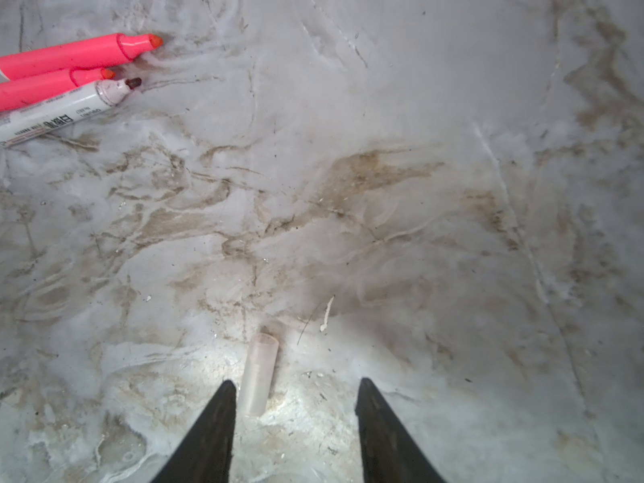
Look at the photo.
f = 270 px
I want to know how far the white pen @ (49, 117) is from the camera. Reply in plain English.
Close to 15.5 cm.
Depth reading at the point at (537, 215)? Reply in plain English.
The camera is 14.0 cm from the point at (537, 215).
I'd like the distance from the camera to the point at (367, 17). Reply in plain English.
Roughly 15.1 cm.
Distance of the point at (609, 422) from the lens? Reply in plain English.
Depth: 13.4 cm.
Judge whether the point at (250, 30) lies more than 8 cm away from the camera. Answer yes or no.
Yes
